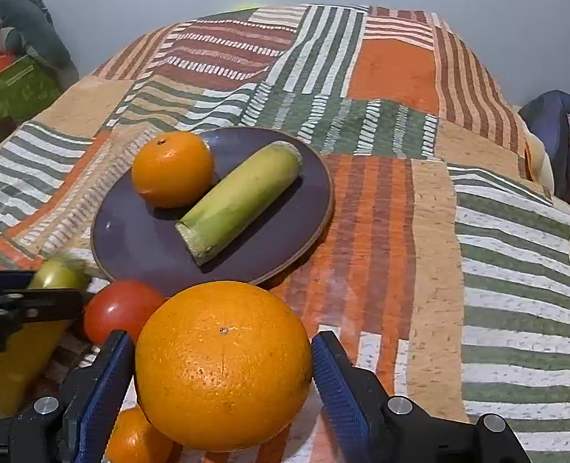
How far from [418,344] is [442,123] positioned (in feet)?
0.922

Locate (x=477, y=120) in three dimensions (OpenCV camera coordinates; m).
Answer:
(0.241, -0.135, 0.358)

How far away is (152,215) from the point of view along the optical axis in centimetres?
26.6

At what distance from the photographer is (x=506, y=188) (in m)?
0.250

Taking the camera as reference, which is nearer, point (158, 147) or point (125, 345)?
point (125, 345)

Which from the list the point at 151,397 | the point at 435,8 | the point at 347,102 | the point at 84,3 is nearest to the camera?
the point at 151,397

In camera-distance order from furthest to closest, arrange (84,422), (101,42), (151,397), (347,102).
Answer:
(101,42), (347,102), (151,397), (84,422)

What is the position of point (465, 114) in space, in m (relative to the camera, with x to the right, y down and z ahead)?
(0.225, -0.142, 0.363)

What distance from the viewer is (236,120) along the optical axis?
0.360 meters

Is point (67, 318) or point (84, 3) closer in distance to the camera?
point (67, 318)

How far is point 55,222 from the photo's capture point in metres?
0.255

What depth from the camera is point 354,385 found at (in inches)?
3.24

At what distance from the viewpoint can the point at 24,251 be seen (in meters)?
0.253

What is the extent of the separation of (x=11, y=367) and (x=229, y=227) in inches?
6.44

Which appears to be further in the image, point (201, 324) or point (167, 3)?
point (167, 3)

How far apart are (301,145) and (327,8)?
0.415m

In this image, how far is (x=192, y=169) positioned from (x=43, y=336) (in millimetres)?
158

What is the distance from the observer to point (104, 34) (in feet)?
3.839

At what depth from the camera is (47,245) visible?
23.5cm

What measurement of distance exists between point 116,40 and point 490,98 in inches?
56.00

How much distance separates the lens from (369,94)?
1.249ft

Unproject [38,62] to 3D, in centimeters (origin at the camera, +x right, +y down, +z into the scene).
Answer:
(-106.3, -80.6, 112.1)

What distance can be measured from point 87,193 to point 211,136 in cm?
13.1
